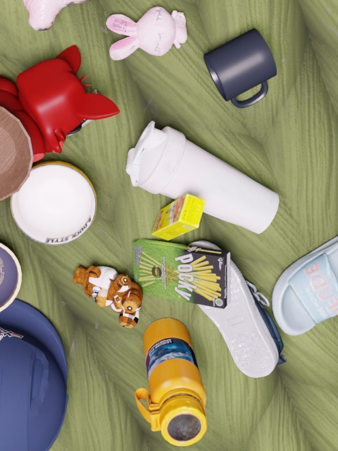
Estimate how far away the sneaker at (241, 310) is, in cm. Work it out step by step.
Opposite edges: (227, 270), (283, 360)
True size parallel to the image plane ≈ 16.5 cm
Apparent size = √((283 - 227)² + (360 - 270)²) = 106 px
Focal length ≈ 630 px
Depth = focal length × true size / apparent size = 630 × 16.5 / 106 = 98.1 cm
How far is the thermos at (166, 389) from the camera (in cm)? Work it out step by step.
Opposite edges: (169, 318), (173, 445)
True size parallel to the image plane ≈ 18.4 cm
Apparent size = √((173 - 169)² + (445 - 318)²) = 127 px
Depth = focal length × true size / apparent size = 630 × 18.4 / 127 = 91.3 cm
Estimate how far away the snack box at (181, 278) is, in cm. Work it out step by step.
Opposite edges: (134, 265), (227, 280)
True size parallel to the image plane ≈ 14.0 cm
Apparent size = √((227 - 134)² + (280 - 265)²) = 94 px
Depth = focal length × true size / apparent size = 630 × 14.0 / 94 = 93.8 cm
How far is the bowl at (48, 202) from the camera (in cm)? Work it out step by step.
Opposite edges: (10, 202), (96, 202)
True size parallel to the image plane ≈ 12.3 cm
Apparent size = 96 - 10 = 86 px
Depth = focal length × true size / apparent size = 630 × 12.3 / 86 = 90.1 cm
